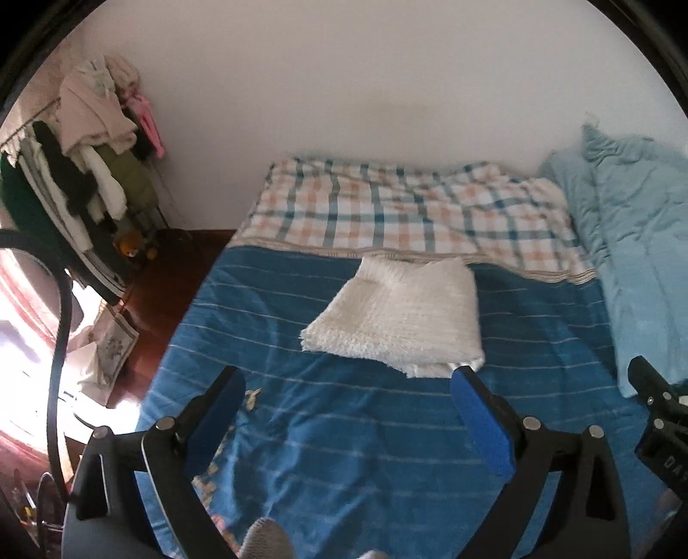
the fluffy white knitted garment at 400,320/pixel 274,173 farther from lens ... pixel 274,173
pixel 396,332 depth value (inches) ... 18
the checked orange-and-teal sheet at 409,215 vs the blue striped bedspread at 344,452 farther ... checked orange-and-teal sheet
